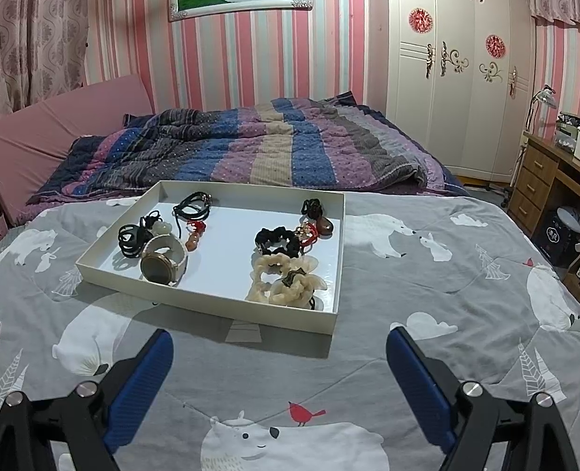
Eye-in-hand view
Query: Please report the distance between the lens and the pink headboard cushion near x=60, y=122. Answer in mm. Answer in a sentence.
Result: Along the camera's viewing axis, the pink headboard cushion near x=60, y=122 is 1348 mm out.
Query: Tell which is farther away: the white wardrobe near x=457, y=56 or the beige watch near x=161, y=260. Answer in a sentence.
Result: Looking at the white wardrobe near x=457, y=56 and the beige watch near x=161, y=260, the one further back is the white wardrobe.
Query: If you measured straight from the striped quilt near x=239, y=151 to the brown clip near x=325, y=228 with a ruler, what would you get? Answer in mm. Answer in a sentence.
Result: Measured point to point, the striped quilt near x=239, y=151 and the brown clip near x=325, y=228 are 1075 mm apart.
